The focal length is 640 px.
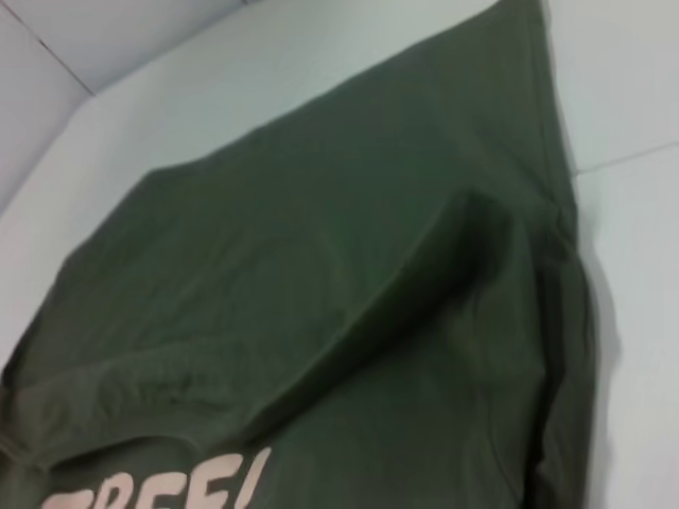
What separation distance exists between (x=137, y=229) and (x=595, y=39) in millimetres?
439

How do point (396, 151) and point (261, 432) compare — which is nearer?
point (261, 432)

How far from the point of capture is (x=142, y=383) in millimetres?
451

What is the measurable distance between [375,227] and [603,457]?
0.21m

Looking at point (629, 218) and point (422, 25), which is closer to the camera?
point (629, 218)

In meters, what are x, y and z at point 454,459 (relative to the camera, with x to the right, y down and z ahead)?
(0.047, 0.087, 0.277)

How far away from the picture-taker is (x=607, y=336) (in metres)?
0.28

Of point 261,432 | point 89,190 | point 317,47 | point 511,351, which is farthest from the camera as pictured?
point 89,190

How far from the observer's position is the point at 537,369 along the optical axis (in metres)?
0.28

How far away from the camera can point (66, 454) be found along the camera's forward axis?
0.44 m

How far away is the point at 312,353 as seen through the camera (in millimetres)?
371

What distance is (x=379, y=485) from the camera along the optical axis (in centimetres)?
28.9

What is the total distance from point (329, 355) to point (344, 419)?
0.121 ft

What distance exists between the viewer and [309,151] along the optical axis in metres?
0.55

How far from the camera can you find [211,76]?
840mm

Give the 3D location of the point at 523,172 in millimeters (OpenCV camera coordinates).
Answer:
(104, -50, 376)

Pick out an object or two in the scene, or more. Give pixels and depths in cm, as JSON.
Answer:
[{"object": "shirt", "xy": [318, 265], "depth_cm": 42.5}, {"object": "lettering", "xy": [159, 488], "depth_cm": 37.2}]

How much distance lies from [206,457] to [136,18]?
86.8cm
